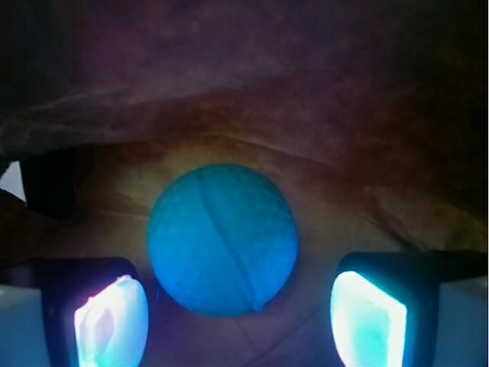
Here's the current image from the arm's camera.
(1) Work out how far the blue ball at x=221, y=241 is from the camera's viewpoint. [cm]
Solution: approximately 5.5 centimeters
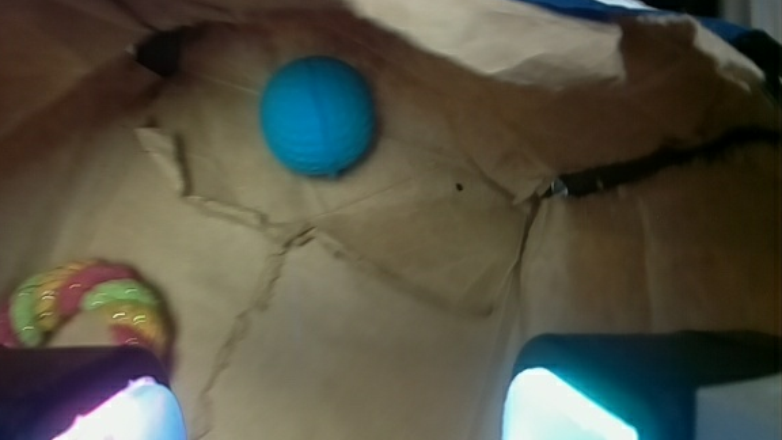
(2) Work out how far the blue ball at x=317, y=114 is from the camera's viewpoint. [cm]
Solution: approximately 14.1 centimeters
